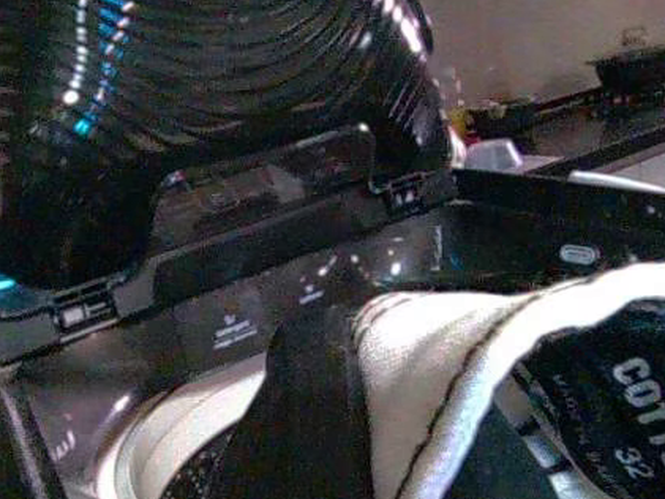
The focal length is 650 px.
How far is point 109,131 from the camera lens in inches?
19.17

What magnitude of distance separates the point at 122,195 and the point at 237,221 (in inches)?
4.31

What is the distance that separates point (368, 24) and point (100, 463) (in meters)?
0.449

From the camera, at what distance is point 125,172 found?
50.2 centimetres

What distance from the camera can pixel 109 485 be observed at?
19.24 inches

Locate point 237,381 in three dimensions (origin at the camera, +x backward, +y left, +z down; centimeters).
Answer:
(-61.3, 9.2, 12.7)

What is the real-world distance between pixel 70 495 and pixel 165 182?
0.266 metres

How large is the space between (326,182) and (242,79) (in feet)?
0.423

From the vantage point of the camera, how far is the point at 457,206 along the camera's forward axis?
27.09 inches

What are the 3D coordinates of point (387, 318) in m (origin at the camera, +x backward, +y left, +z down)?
(-0.082, -0.007, 0.009)

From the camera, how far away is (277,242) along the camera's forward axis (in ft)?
1.986

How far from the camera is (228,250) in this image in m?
0.580

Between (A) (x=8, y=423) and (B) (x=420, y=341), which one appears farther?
(A) (x=8, y=423)

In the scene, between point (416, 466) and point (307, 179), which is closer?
point (416, 466)

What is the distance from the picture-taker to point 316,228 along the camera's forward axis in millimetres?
624

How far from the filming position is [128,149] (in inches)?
19.62
